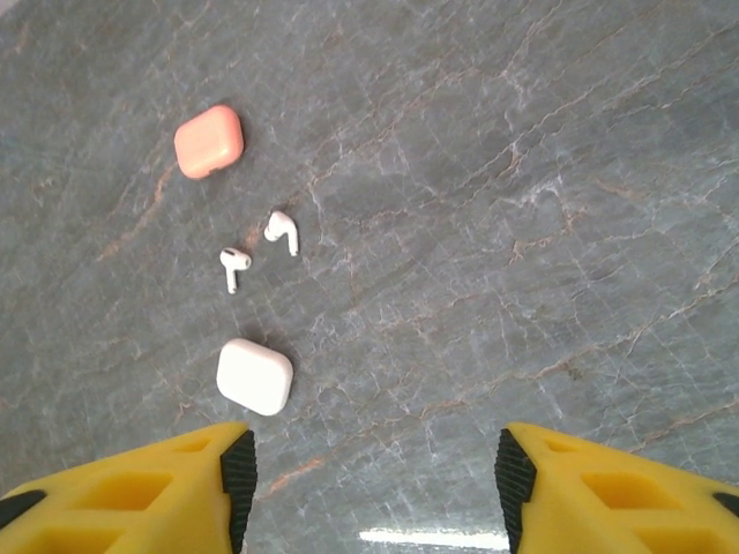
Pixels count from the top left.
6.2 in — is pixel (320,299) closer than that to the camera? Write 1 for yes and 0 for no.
0
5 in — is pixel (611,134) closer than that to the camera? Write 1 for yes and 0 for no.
0
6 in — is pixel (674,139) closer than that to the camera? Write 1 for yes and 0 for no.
0
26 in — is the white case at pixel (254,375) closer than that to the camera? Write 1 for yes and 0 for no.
1
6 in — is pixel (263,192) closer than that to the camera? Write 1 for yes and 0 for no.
0
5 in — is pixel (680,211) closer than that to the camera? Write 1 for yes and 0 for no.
0
